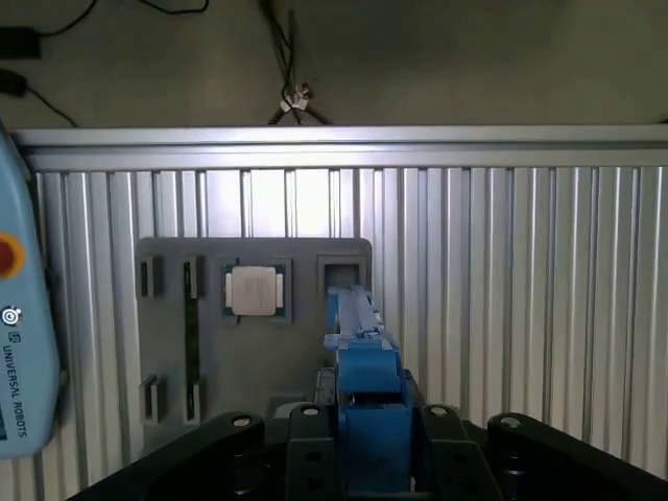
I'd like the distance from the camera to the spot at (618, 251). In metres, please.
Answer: Approximately 0.381 metres
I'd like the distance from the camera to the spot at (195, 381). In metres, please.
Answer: Approximately 0.356 metres
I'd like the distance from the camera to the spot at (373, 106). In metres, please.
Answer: Approximately 1.169 metres
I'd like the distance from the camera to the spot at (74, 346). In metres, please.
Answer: Approximately 0.367 metres
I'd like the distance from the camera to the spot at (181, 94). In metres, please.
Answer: Approximately 1.158 metres
